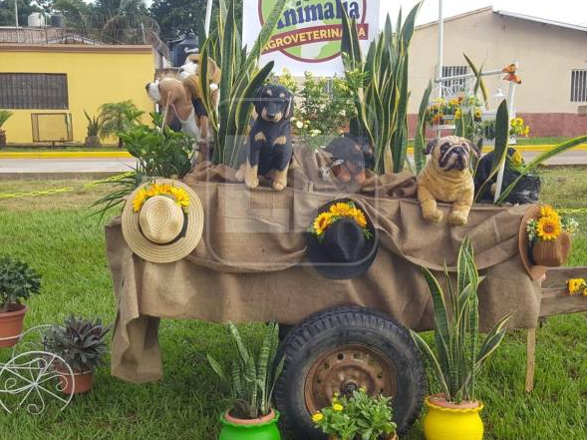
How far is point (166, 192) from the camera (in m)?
2.98
